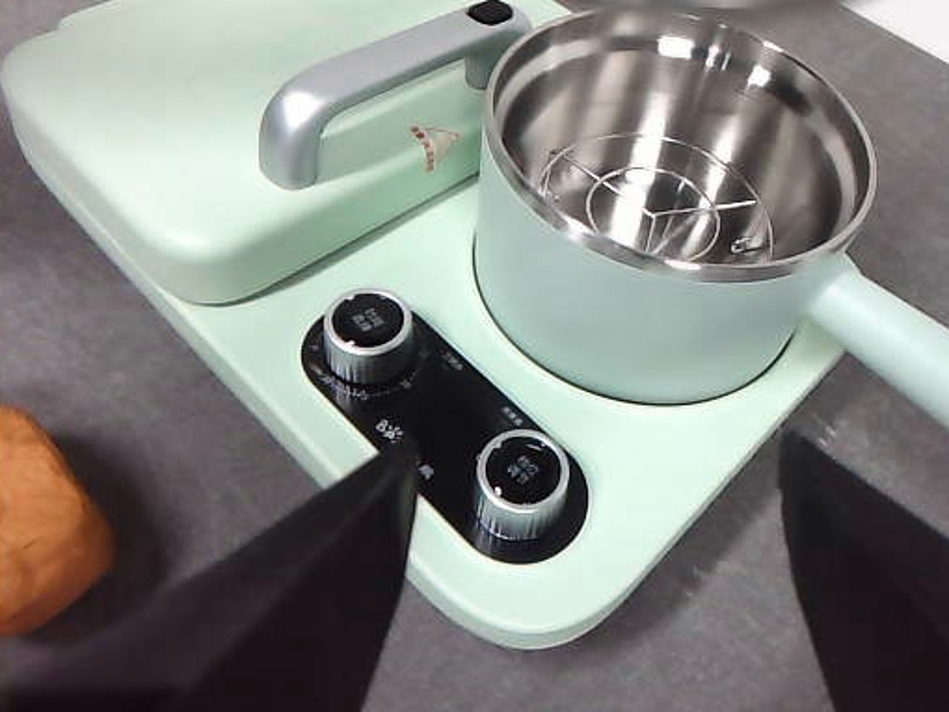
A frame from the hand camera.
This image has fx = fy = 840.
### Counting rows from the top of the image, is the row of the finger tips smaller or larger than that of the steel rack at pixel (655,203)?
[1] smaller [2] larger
2

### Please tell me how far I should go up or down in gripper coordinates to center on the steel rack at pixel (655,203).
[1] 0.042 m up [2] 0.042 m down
2

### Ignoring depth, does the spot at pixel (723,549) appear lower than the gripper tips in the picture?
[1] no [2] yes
2

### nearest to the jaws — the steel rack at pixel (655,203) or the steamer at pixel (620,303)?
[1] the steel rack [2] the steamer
2

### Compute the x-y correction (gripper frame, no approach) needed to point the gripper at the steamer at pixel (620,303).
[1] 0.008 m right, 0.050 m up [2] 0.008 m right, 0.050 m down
2

